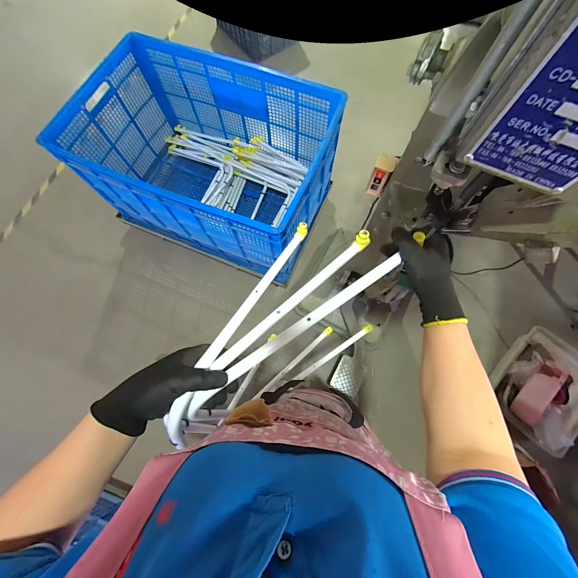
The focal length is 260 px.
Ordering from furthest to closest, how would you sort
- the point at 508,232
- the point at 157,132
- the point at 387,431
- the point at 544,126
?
the point at 157,132, the point at 387,431, the point at 508,232, the point at 544,126

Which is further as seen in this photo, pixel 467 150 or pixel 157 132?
pixel 157 132

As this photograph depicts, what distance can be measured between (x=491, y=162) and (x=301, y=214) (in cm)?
88.7

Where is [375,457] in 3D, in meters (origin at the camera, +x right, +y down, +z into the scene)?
(0.070, 0.136, 0.213)

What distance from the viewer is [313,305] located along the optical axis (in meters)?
1.296

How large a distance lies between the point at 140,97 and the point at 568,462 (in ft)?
8.965

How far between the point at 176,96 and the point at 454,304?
1.661m

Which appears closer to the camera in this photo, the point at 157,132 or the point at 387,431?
the point at 387,431

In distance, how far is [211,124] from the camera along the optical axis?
1.476 metres

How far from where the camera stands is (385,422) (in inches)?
51.49

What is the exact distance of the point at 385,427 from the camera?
1303mm

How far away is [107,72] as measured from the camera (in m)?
1.116

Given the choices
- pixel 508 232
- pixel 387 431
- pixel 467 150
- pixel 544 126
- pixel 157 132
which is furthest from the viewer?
pixel 157 132

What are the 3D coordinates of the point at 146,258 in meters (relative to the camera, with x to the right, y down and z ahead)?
(-0.845, -0.181, 1.563)

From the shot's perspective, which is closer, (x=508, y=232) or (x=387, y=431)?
(x=508, y=232)

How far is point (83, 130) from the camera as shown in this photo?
109.5cm

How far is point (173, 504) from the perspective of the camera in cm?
17.7

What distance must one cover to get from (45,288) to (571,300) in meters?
3.092

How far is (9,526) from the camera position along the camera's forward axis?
0.818 ft

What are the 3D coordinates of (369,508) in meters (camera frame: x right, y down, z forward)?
(0.051, 0.140, 0.168)

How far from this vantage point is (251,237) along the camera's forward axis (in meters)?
1.045

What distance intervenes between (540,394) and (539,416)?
0.101 meters

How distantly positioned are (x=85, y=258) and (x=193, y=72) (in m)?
1.259
